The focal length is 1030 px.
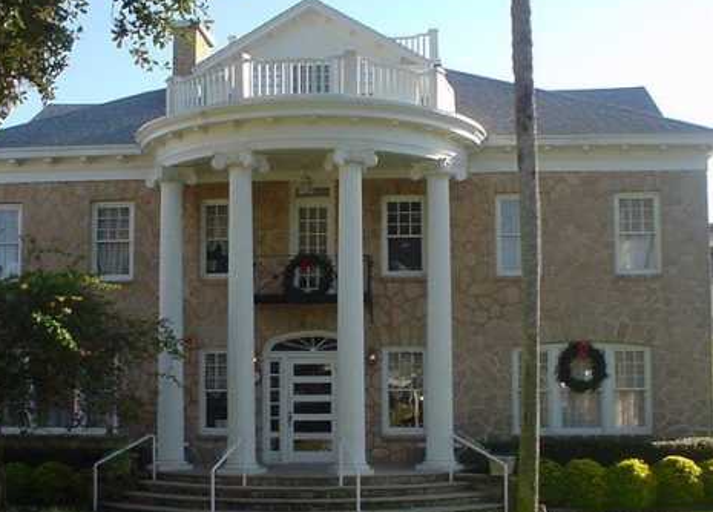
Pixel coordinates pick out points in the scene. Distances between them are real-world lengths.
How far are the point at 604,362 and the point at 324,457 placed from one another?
613 centimetres

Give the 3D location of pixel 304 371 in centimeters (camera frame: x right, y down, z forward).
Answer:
(-110, 245, 2176)

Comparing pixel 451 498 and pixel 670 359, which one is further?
pixel 670 359

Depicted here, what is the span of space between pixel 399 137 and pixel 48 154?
810 cm

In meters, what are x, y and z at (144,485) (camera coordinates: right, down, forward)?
(-3.82, 4.14, 18.51)

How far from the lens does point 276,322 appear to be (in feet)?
71.3

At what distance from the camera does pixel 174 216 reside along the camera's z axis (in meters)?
20.3

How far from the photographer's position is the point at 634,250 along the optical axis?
21.8 m

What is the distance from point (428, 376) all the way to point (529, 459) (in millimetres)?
5405

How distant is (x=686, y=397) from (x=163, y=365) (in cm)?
1063

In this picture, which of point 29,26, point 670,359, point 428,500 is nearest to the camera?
point 29,26

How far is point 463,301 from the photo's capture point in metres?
21.4

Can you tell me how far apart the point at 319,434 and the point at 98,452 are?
14.8 feet

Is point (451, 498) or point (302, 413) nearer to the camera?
point (451, 498)

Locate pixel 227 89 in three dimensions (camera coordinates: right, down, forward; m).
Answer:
(-2.43, -3.14, 19.52)

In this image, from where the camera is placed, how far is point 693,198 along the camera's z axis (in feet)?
71.1

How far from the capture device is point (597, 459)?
19687 mm

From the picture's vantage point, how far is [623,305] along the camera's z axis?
70.4 ft

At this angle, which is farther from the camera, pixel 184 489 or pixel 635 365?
pixel 635 365

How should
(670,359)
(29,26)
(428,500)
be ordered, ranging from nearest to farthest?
1. (29,26)
2. (428,500)
3. (670,359)

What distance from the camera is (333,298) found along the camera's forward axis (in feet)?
69.0

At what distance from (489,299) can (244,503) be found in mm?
7129

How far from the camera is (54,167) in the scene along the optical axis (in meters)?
22.6
